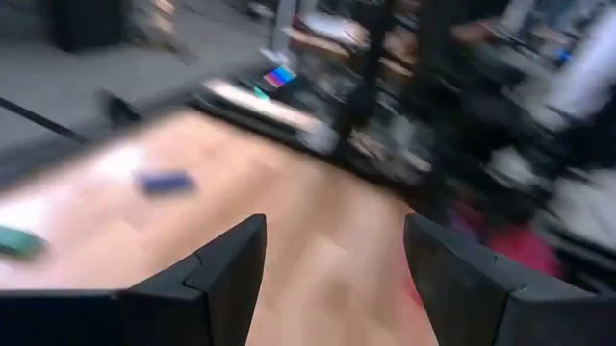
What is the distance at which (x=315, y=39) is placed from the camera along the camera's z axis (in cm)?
162.2

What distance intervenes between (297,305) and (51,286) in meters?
0.268

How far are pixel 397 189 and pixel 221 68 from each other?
121.13 inches

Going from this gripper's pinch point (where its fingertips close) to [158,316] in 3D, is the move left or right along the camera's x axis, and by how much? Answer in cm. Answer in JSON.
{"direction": "left", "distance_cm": 3.1}

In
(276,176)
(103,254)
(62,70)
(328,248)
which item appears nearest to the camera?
(103,254)

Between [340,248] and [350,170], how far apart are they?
0.714 ft

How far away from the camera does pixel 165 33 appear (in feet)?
12.380

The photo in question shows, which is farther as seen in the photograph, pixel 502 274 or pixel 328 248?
pixel 328 248

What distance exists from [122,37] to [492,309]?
3983 millimetres

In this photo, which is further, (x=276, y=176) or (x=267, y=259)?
(x=276, y=176)

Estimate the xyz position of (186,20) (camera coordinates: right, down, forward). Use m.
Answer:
(-1.727, -2.165, 4.317)

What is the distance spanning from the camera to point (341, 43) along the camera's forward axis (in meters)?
1.631

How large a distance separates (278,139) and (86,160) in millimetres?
347

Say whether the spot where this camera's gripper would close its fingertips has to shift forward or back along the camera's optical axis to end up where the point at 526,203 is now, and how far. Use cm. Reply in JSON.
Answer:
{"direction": "forward", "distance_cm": 19.9}

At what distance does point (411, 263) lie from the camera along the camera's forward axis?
100 millimetres

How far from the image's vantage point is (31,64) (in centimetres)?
249.0

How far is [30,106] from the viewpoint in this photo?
2044 mm

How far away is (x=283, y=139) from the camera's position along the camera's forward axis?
671mm

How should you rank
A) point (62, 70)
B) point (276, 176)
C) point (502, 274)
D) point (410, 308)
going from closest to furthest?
1. point (502, 274)
2. point (410, 308)
3. point (276, 176)
4. point (62, 70)

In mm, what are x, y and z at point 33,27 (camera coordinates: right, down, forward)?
(-2598, -1393, 2902)

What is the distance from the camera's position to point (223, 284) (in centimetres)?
6.6

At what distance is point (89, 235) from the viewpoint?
38.9cm

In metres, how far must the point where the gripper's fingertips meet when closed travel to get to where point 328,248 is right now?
0.364

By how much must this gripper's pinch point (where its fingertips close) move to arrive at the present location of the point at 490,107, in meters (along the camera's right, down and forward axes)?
(0.165, -0.085, 0.191)

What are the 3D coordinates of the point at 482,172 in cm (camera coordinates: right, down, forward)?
(17.4, -0.3, 31.2)

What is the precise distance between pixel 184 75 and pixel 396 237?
300.2 cm
